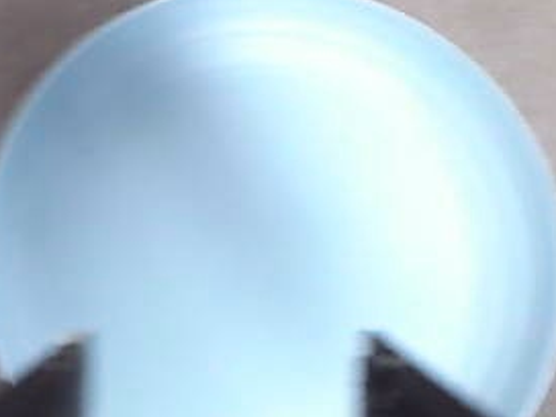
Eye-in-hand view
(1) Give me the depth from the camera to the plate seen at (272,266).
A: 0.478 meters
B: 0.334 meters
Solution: B
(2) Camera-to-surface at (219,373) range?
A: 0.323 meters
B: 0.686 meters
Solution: A
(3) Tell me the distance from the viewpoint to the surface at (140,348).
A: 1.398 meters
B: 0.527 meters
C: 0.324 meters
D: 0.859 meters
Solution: C
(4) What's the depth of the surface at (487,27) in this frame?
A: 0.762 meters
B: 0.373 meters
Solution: B
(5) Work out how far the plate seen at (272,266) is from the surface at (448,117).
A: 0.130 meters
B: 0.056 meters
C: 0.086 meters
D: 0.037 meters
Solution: C
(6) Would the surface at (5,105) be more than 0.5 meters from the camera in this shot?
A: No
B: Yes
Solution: A
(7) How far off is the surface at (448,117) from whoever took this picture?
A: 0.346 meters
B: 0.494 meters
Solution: A
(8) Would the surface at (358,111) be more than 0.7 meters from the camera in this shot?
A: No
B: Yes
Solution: A
